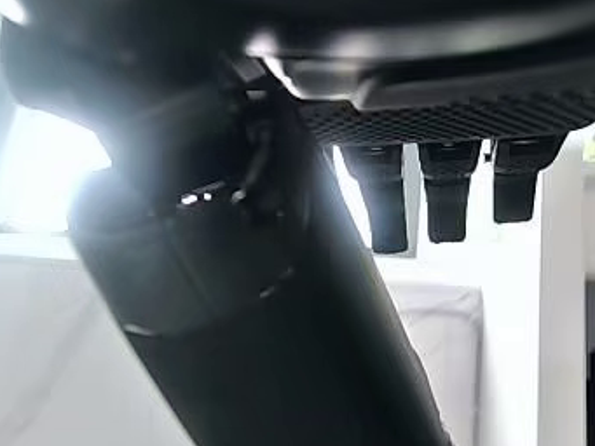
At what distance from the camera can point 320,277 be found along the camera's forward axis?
0.198 feet

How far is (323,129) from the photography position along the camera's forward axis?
0.081 meters

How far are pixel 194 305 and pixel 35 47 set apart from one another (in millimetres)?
29

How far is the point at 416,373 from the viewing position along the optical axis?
2.81 inches

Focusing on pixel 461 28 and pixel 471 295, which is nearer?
pixel 461 28

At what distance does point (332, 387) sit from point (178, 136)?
3.3 cm

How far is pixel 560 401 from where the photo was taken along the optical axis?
36.5 cm

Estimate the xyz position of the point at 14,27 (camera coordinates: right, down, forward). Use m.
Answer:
(-0.026, -0.018, 0.057)

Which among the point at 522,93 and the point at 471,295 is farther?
the point at 471,295

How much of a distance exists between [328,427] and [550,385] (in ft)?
1.226

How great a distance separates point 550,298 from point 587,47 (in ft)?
1.295

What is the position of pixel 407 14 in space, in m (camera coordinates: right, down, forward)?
(0.010, -0.019, 0.049)

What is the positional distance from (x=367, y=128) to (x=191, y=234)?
0.037 metres

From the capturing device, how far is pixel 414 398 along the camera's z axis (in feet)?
0.227

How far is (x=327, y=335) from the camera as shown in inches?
2.41

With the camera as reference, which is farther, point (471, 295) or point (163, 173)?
point (471, 295)

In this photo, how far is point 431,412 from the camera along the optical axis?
72 millimetres

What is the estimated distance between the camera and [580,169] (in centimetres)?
43.7

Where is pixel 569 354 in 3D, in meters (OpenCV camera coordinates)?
(0.216, 0.103, 0.379)

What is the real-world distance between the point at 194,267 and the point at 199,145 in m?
0.013

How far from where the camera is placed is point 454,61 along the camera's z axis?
53 mm
